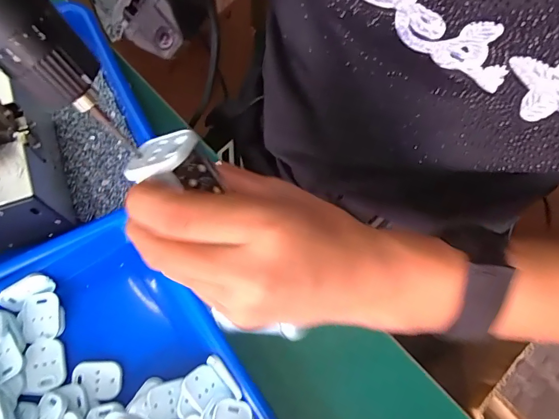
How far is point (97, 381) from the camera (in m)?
0.32
